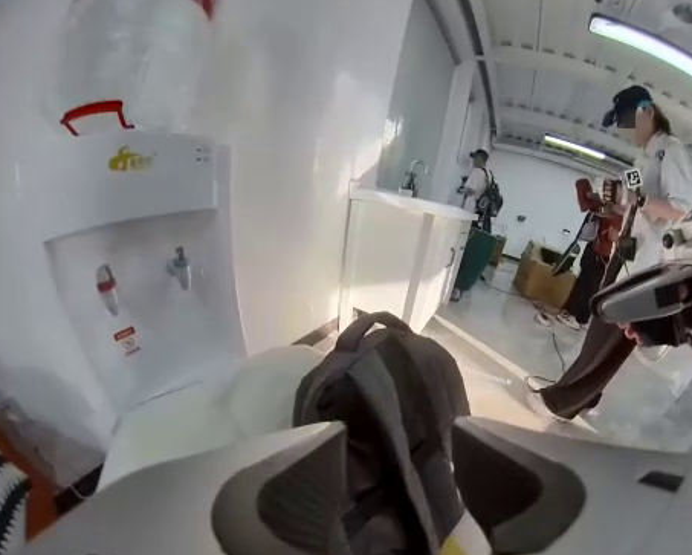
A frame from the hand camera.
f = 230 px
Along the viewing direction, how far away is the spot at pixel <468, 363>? 110.3 centimetres
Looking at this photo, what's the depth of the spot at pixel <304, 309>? 106.1 centimetres
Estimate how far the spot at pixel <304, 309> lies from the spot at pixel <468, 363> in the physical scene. 92.9 centimetres
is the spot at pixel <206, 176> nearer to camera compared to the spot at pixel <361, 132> yes
